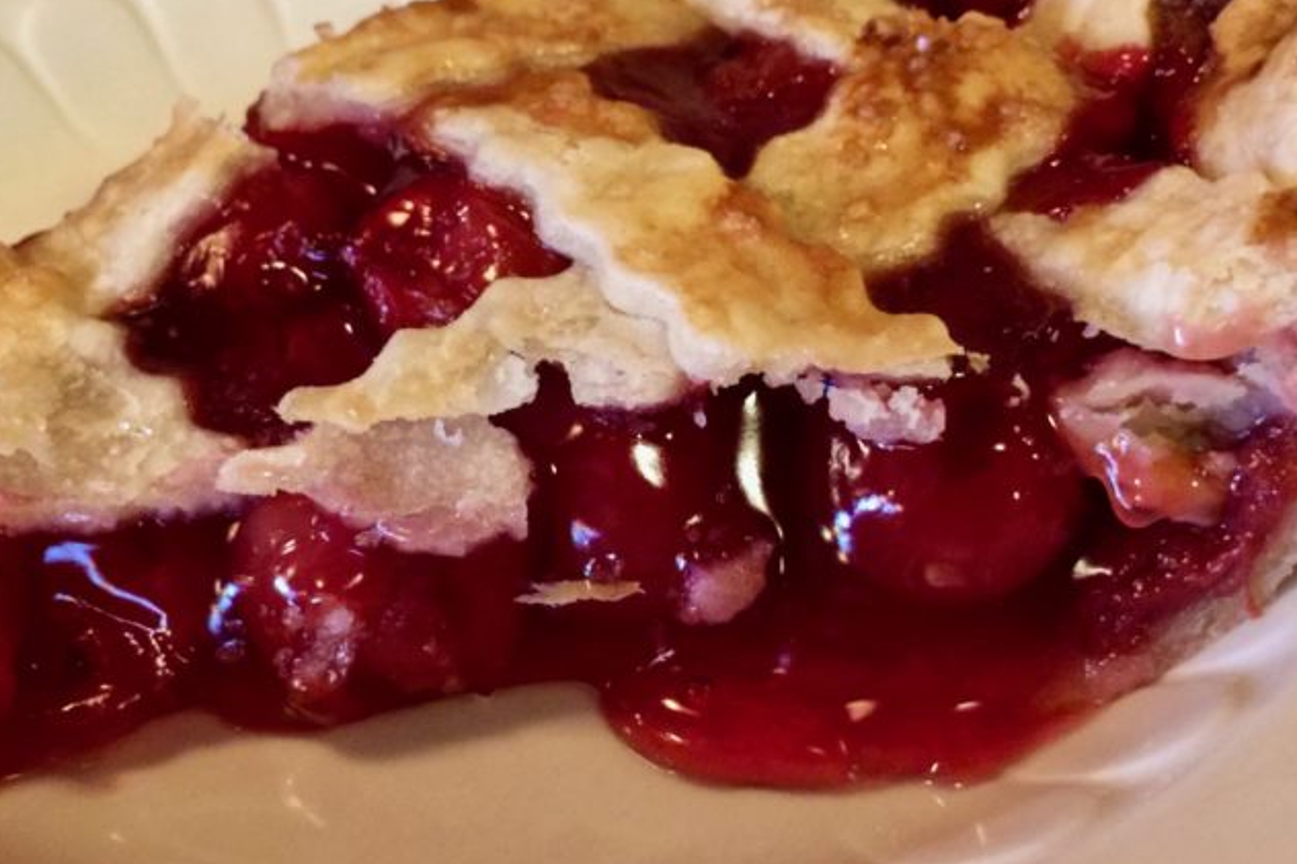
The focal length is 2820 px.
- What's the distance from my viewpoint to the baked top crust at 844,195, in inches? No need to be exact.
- 8 in.
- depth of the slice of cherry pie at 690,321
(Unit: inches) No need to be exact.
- 7 in.
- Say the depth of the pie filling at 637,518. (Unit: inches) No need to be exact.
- 7 in.
